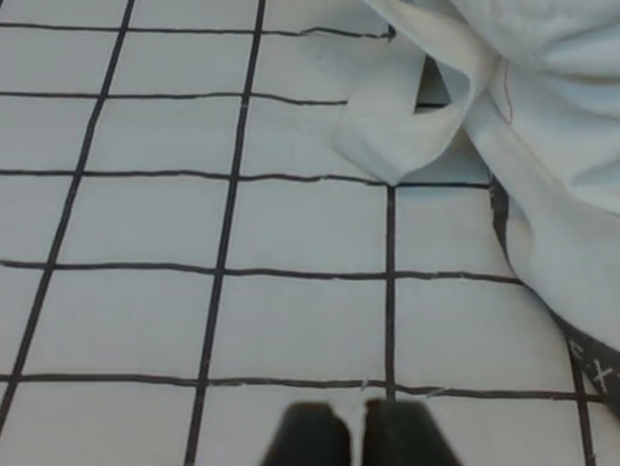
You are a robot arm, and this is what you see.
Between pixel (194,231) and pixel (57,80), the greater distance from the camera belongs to pixel (57,80).
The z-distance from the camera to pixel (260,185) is 351 millimetres.
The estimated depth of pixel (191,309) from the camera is 317 millimetres.
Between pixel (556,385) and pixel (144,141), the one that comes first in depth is pixel (556,385).
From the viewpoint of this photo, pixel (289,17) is 417 millimetres away.
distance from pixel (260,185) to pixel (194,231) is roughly 26 millimetres
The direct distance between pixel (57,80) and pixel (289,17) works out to 85 millimetres.
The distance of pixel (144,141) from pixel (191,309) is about 73 millimetres.
